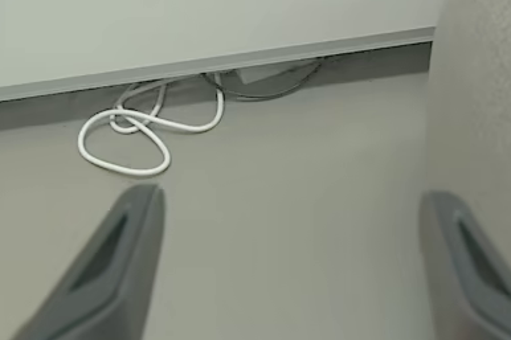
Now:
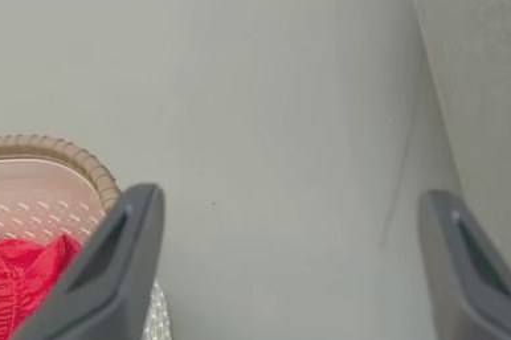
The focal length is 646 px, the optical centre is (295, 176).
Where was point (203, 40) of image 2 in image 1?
[261, 263]
